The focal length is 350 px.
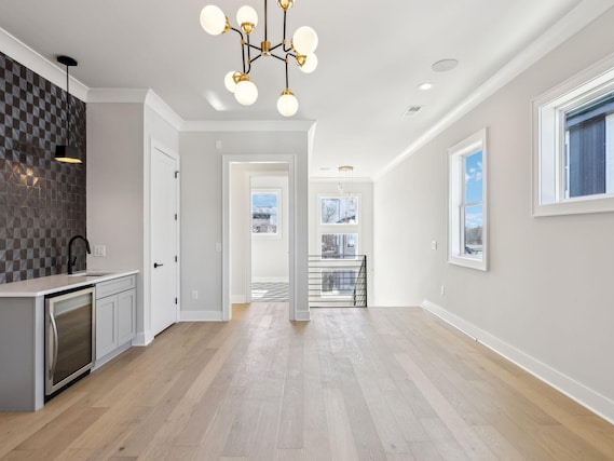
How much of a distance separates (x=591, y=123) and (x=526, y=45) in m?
0.89

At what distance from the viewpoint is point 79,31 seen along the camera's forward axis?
277cm

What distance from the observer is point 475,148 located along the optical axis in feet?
14.0

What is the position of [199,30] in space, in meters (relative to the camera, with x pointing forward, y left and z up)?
(2.75, 0.85, 1.58)

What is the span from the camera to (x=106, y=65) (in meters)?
3.31

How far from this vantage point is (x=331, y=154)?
7.05 metres

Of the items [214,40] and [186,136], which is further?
[186,136]

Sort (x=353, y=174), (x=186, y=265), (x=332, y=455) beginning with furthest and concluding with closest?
1. (x=353, y=174)
2. (x=186, y=265)
3. (x=332, y=455)

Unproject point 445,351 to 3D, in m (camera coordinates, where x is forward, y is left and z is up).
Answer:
(3.62, -1.45, -1.27)

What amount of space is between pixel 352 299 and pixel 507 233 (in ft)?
21.5

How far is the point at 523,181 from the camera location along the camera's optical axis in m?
3.20

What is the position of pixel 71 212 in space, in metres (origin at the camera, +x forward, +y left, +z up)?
(3.63, 2.46, 0.19)

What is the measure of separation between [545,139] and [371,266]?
7.31 m

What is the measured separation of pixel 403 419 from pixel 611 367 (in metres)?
1.43

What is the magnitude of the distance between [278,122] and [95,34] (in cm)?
246

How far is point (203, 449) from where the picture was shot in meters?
2.03

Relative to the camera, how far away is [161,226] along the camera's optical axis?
4355 mm

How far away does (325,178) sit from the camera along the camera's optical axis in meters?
9.95

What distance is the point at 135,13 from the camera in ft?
8.31

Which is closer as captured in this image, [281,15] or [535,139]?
[281,15]

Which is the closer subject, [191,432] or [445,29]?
[191,432]

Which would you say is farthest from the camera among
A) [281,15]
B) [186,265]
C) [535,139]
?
[186,265]

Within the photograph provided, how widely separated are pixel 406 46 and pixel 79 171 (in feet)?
11.6
